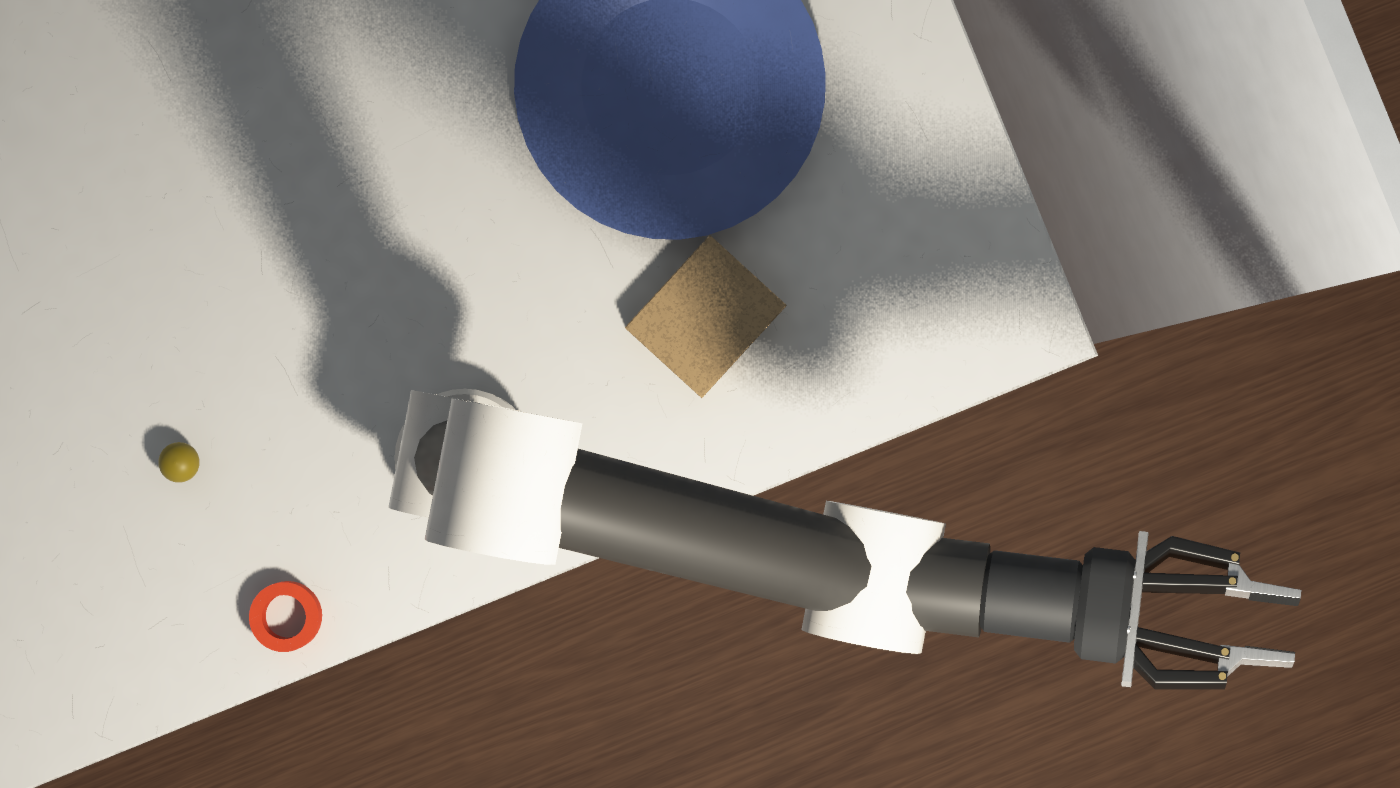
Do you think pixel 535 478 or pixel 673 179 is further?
pixel 673 179

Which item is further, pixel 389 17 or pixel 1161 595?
pixel 1161 595

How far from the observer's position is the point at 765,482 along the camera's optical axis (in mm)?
2007

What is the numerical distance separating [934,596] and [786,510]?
0.109 metres

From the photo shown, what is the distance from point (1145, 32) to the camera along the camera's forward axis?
6.691ft

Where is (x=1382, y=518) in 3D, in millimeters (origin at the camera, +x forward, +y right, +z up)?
(2945, 735, -134)

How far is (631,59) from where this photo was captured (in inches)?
79.04

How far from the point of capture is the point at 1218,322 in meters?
2.948

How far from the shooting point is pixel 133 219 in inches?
79.09

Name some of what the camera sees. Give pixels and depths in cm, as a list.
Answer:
- plate [669,107]: 200.7 cm
- ball [178,462]: 197.7 cm

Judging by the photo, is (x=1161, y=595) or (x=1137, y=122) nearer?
(x=1137, y=122)

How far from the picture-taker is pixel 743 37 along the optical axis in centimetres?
200.8

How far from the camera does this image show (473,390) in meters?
1.975

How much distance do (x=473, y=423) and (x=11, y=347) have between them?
59.6 cm

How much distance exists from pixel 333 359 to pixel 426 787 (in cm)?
103.3

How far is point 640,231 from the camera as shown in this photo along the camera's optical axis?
1992 mm

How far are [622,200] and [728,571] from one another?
1.448 feet

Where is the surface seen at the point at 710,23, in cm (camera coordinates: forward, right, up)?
(200.8, 0.8, 27.2)
